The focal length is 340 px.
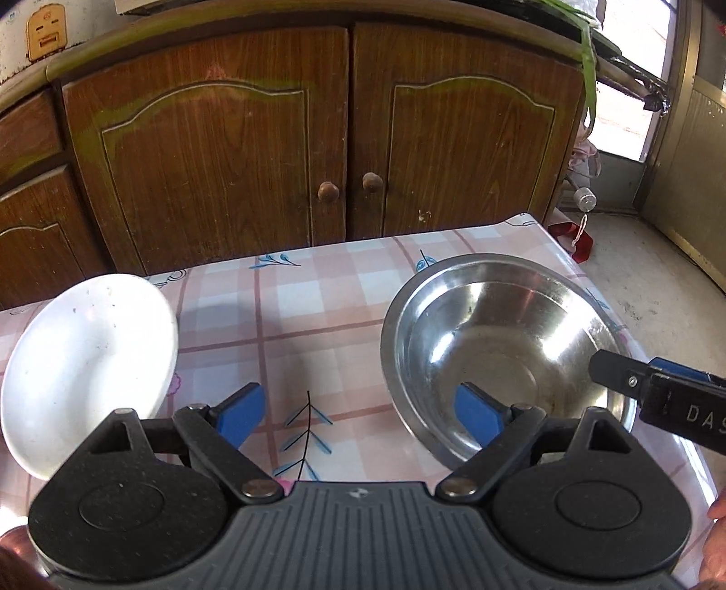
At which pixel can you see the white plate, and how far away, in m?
(86, 363), 0.191 m

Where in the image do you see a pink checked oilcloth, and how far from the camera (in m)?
(318,291), 0.270 m

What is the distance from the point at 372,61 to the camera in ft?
1.048

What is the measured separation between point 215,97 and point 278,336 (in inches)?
11.56

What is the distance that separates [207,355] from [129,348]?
62 millimetres

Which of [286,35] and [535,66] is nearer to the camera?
[286,35]

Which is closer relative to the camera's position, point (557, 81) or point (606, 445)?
point (606, 445)

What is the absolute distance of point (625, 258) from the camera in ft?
3.706

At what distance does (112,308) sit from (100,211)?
0.905ft

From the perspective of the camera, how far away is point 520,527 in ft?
0.148

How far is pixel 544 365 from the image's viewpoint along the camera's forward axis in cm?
21.9

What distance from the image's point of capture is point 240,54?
27.9cm

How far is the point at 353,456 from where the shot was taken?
18.3 centimetres

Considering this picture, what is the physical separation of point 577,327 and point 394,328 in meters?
0.138

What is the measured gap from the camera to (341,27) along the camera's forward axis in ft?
0.925

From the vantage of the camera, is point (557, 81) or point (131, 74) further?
point (557, 81)

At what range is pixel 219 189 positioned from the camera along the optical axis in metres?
0.392

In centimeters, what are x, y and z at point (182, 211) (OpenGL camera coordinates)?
(-24.1, 13.3, -39.8)

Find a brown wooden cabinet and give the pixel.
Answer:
(282,150)

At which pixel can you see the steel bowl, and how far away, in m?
[490, 345], 0.232 m

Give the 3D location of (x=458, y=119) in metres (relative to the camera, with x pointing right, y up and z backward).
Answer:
(0.133, 0.257, -0.392)
